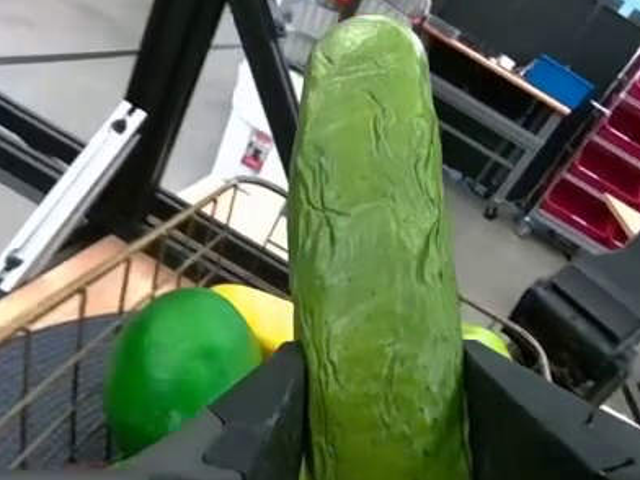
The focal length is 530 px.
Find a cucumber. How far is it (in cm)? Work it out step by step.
Location: (377, 234)
Edge pixels: (291, 294), (456, 286)
Size in pixels = sqrt((456 - 291)^2 + (294 - 286)^2) = 165 px
Physical size ≈ 3.1 cm
Depth = focal length * physical size / size in pixels = 530 * 3.1 / 165 = 10.0 cm
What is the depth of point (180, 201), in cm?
44.8
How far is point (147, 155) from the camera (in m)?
0.382
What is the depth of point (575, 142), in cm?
358.3
